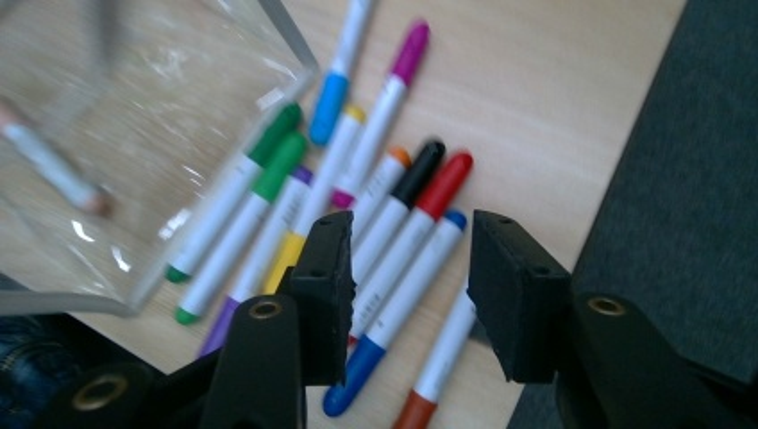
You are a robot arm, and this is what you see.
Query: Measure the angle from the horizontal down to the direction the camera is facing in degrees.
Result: 78
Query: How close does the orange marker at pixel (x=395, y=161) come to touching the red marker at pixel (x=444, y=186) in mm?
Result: 16
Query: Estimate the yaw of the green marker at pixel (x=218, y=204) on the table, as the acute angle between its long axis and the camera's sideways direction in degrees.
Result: 57
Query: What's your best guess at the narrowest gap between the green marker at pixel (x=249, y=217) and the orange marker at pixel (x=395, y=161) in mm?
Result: 35
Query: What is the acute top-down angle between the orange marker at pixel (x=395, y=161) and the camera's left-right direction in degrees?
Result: 56
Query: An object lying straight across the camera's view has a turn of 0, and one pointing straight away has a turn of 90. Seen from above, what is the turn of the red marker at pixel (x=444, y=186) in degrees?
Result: 56
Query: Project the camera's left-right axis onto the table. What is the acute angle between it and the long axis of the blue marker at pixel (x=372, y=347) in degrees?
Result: 56
